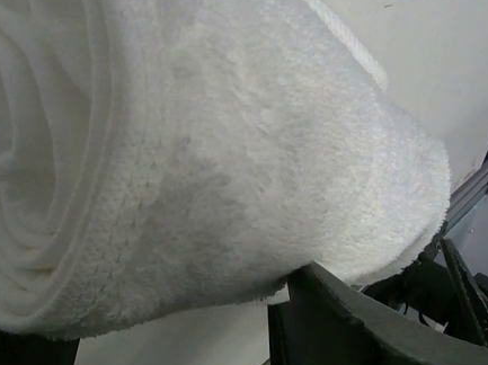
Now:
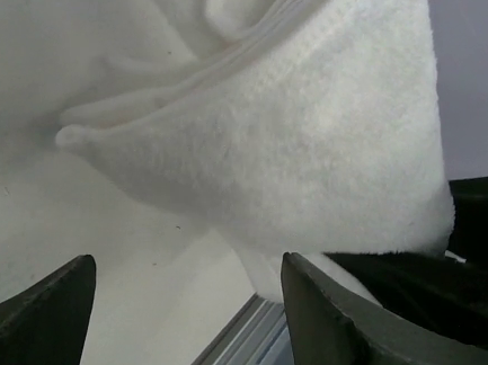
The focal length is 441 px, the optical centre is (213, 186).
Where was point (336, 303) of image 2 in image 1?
on the gripper
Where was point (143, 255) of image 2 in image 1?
hidden
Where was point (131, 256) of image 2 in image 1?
hidden
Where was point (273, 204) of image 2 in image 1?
moved
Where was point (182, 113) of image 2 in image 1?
moved
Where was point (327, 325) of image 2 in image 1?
on the gripper
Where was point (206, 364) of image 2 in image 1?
out of view
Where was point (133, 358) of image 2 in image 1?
out of view
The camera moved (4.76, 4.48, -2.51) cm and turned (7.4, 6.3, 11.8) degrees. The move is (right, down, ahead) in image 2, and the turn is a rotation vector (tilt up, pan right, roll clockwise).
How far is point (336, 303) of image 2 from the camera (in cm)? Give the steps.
In image 1: it moves with the camera, so can't triangulate
Depth by eye ≈ 9.8 cm
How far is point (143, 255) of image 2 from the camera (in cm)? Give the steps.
In image 1: hidden, so can't triangulate
Depth by eye ≈ 29.4 cm
